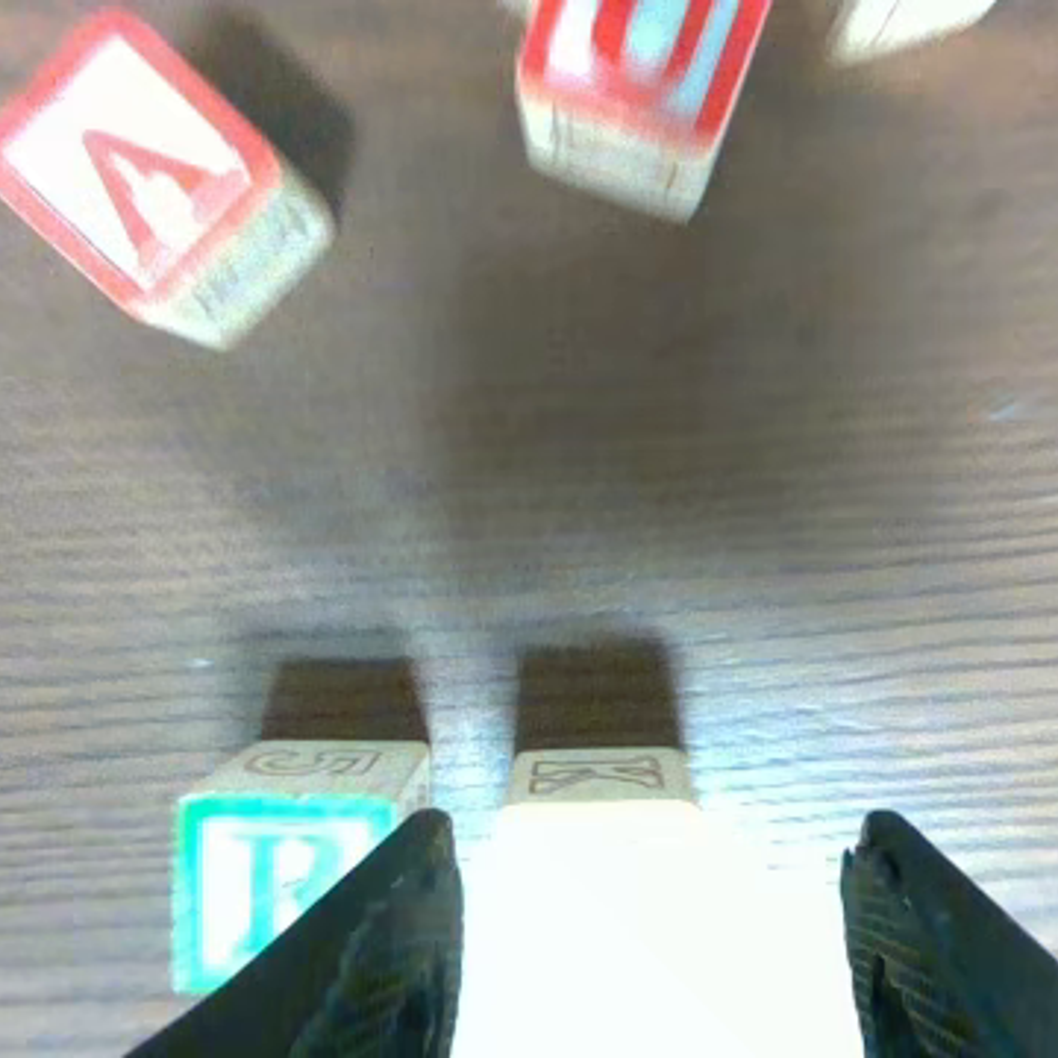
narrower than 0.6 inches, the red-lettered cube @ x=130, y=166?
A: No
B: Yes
A
